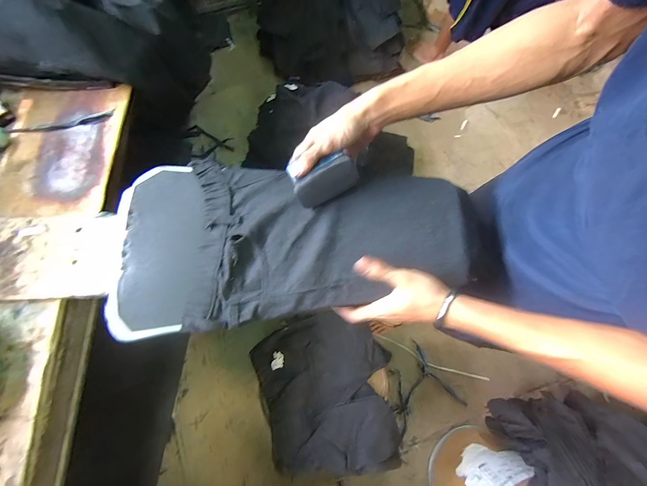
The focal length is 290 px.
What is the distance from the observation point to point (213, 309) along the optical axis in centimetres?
38.7

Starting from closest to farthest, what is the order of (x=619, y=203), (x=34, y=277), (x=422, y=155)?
1. (x=619, y=203)
2. (x=34, y=277)
3. (x=422, y=155)

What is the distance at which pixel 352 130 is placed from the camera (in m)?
0.375

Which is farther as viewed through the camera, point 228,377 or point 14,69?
point 228,377

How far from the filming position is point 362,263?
0.377m

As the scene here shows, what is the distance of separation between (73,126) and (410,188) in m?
0.581

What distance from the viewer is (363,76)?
145.8 cm

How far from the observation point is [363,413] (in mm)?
748

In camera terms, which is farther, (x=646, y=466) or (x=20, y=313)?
(x=646, y=466)

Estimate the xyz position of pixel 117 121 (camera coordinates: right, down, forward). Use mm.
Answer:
(-359, -211, 498)

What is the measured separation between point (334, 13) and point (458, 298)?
4.730ft

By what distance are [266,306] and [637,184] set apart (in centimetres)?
40.3

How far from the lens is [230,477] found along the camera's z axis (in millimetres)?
1031

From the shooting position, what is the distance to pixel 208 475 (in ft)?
3.376

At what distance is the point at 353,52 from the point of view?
1377mm

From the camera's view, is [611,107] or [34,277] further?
[34,277]

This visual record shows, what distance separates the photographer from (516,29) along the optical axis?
1.074ft

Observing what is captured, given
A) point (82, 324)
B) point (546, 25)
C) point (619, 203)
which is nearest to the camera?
point (619, 203)

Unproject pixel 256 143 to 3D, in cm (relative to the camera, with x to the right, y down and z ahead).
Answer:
(-22.0, -32.6, 93.4)

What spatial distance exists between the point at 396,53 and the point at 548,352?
1545mm

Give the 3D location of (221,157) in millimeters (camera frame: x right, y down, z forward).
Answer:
(-496, -415, 1395)

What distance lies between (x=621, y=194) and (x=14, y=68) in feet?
2.747

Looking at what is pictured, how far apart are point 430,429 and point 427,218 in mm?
1014
